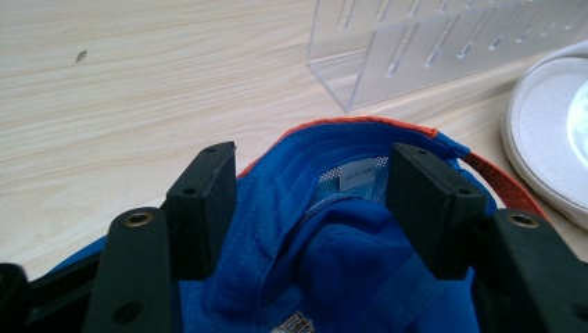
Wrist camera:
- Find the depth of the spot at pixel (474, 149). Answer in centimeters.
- Around 22.5 centimeters.
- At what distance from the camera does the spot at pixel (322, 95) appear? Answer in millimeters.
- Around 240 millimeters.
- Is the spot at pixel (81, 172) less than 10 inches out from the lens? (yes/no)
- Yes
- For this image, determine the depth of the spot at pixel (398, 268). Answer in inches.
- I'd say 4.0 inches.
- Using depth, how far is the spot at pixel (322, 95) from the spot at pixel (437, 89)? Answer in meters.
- It comes to 0.105 meters.
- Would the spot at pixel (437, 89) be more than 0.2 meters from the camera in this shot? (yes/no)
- Yes
